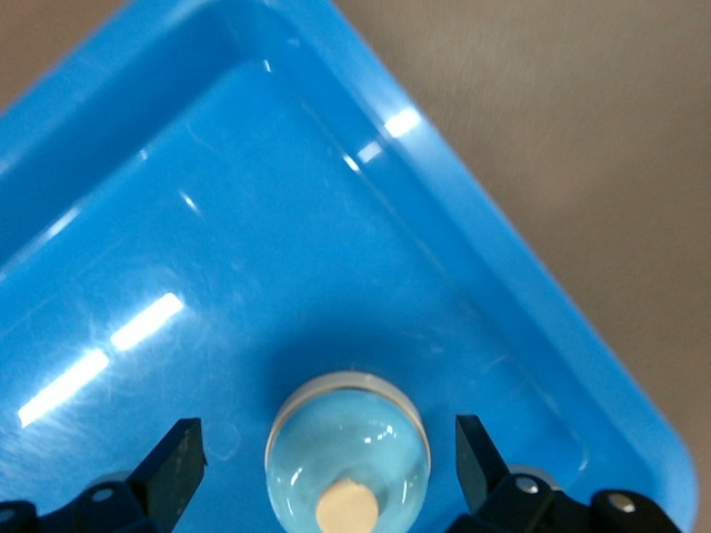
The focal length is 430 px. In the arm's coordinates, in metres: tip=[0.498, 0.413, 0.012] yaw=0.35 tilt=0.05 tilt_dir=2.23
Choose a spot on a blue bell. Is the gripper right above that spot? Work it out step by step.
Blue bell: pixel (348, 465)
Going straight down, the gripper lands at: (329, 424)
Gap right in the image ≈ 0.008 m
Gap up in the image ≈ -0.003 m
Image right, in the arm's axes = (cos(yaw), sin(yaw)) = (cos(0.35), sin(0.35)) = (0.939, 0.343)
Image up, in the arm's axes = (-sin(yaw), cos(yaw)) = (-0.343, 0.939)
Move = gap right × image right + gap up × image up = 0.008 × (0.939, 0.343) + (-0.003) × (-0.343, 0.939) = (0.009, 0.000) m
Target = tip + move = (0.498, 0.413) + (0.009, 0.000) = (0.507, 0.413) m
Length of the move = √(0.009² + 0.000²) = 0.009 m
Lined up (within 0.02 m)? 0.009 < 0.02, so yes
